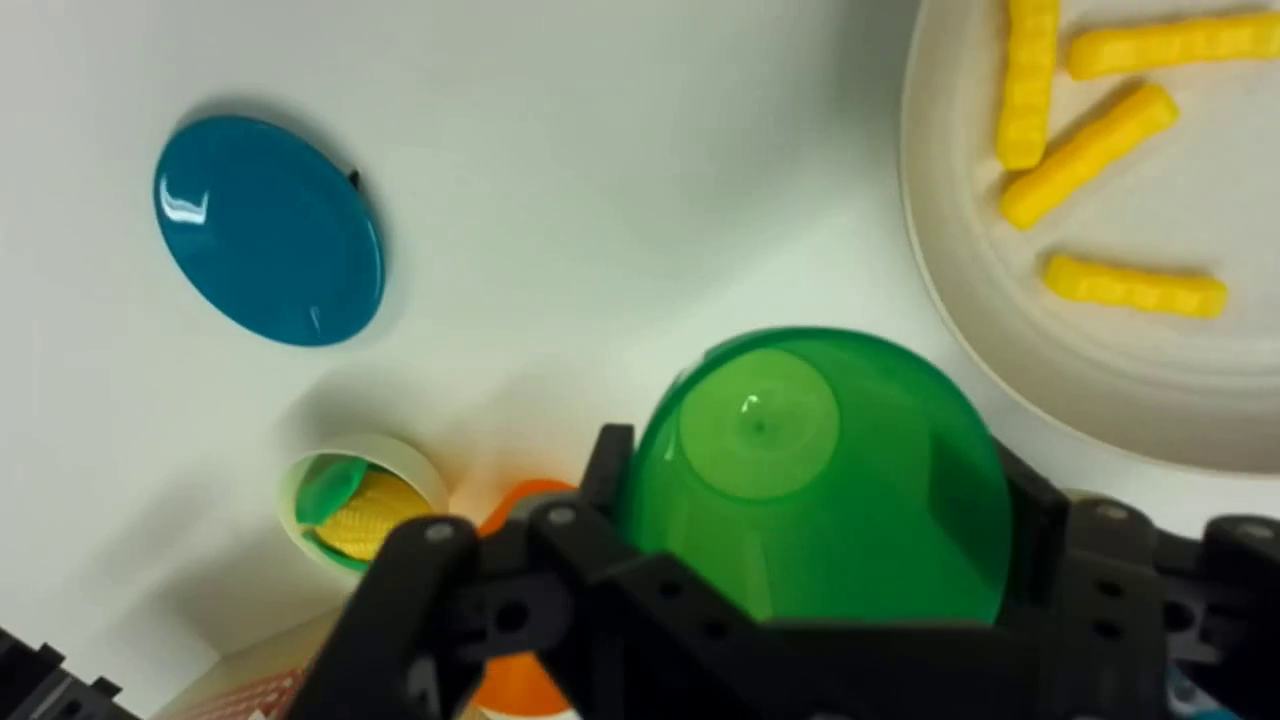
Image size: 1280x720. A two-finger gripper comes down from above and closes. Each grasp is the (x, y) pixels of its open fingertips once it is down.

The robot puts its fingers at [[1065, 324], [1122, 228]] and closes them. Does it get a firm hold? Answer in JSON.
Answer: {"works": true}

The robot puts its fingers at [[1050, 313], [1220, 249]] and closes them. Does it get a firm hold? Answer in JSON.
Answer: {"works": false, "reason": "slips"}

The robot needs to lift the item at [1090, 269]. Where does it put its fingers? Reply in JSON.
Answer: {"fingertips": [[1105, 327], [1148, 235]]}

